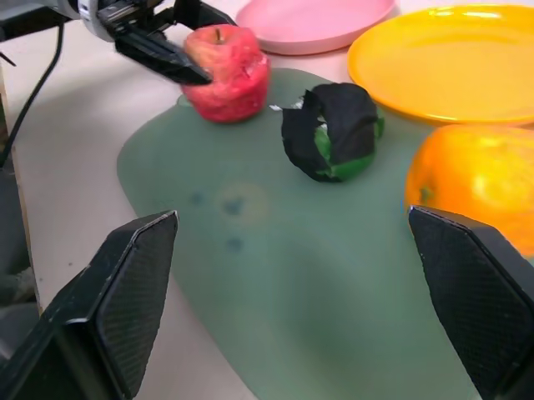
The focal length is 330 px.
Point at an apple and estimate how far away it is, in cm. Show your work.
Location: (227, 50)
Edge pixels: (223, 121), (229, 24)
Span in the image = √((229 - 223)² + (121 - 24)²) = 97 px
Physical span ≈ 7.9 cm
Distance from the camera = focal length × physical span / span in the image = 330 × 7.9 / 97 = 26.9 cm
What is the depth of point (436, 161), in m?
0.158
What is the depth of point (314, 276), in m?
0.182
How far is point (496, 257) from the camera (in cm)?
6.5
